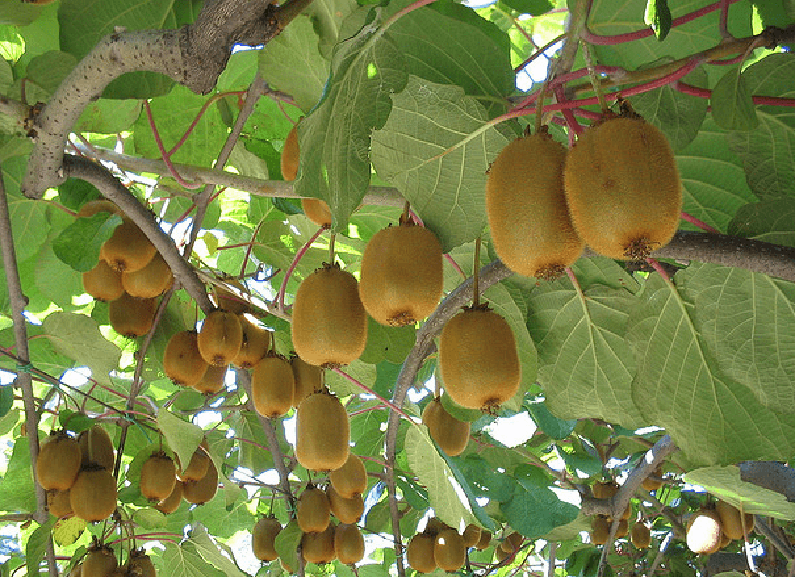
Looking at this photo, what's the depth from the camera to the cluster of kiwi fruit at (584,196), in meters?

About 0.492 m

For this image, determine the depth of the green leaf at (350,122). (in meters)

About 0.556 m

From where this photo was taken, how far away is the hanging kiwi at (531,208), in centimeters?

About 51.3 cm

